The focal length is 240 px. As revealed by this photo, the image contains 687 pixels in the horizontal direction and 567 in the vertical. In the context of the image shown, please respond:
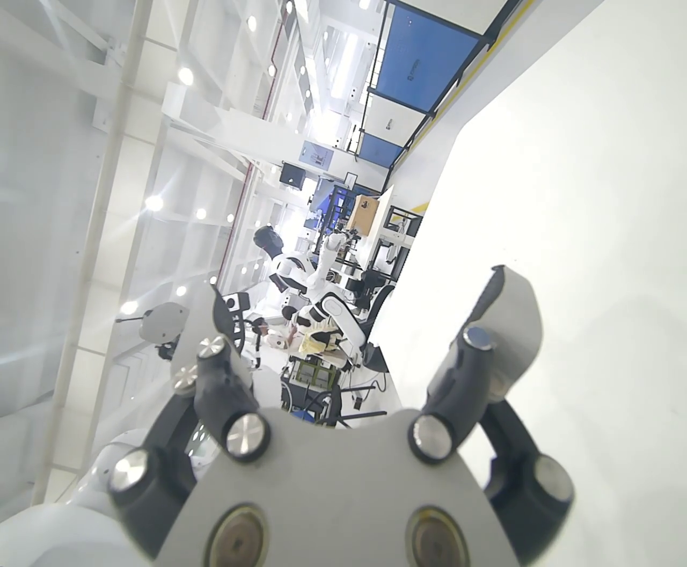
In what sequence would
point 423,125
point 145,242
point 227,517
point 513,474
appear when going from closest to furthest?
point 227,517 < point 513,474 < point 145,242 < point 423,125

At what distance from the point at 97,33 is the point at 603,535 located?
4.041 meters

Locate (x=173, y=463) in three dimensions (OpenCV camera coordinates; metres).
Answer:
(-0.052, 0.054, 0.066)

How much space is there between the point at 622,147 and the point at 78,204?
3.819 m

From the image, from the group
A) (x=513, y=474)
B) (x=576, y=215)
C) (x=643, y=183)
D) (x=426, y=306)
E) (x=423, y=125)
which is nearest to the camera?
(x=513, y=474)

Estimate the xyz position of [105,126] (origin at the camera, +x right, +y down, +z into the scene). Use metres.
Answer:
(-2.568, -1.390, 2.387)

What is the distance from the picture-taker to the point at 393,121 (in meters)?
3.828

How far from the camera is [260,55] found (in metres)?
3.852

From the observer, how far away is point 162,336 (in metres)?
0.323

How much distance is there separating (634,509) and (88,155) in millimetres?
3834

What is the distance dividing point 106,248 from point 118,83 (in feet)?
5.661

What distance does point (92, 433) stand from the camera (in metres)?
3.010

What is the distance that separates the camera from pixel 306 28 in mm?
4309

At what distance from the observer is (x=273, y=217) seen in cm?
522.2

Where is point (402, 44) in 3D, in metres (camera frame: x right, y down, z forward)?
(0.449, -2.398, 2.596)

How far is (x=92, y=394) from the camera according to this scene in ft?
9.544

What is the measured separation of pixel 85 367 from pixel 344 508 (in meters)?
4.492

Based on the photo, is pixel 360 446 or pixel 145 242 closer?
pixel 360 446

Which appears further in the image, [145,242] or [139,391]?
[139,391]

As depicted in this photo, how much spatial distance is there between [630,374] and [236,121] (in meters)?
4.408

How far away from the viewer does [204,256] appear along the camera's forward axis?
175.22 inches

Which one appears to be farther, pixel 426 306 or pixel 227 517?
pixel 426 306

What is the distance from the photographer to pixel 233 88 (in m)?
3.744
